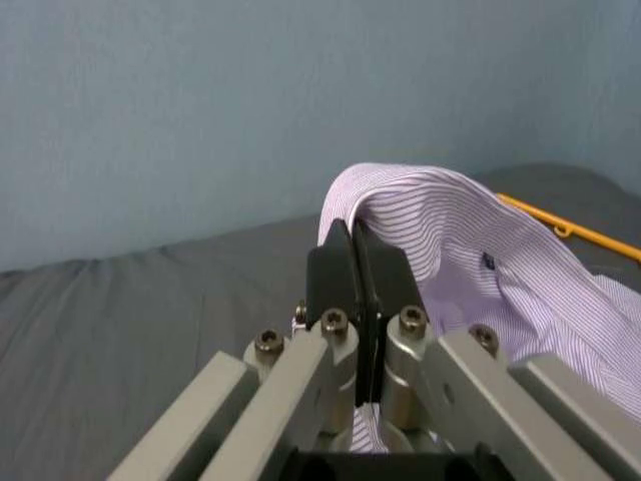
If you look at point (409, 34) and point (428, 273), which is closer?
point (428, 273)

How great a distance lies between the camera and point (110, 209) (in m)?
0.565

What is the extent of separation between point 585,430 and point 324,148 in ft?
1.763

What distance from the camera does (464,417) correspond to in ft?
0.236

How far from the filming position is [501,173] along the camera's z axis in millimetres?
612

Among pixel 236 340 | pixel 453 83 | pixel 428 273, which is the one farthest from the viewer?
pixel 453 83

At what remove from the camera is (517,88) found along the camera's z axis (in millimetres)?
577

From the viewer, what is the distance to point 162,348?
1.460ft

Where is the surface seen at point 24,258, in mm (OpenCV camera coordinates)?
(-531, 24, 582)

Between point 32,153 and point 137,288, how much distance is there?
8.53 inches

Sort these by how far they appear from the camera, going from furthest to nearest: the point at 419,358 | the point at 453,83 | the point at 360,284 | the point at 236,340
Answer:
the point at 453,83, the point at 236,340, the point at 360,284, the point at 419,358

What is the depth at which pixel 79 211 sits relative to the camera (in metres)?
0.557

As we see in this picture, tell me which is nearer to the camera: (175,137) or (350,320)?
(350,320)

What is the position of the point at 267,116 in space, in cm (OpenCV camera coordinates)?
(-8.2, -15.1, 53.1)

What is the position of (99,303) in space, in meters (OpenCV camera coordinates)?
(-0.347, 0.075, 0.513)

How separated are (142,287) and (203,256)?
0.335ft

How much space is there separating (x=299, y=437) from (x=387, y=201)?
10.0 centimetres

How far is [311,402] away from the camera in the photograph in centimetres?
7.5

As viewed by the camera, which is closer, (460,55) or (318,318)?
(318,318)

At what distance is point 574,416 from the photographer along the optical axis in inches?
2.49

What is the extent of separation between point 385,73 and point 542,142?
363 millimetres

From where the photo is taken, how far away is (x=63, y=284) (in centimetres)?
55.0

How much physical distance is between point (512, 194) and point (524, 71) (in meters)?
0.163
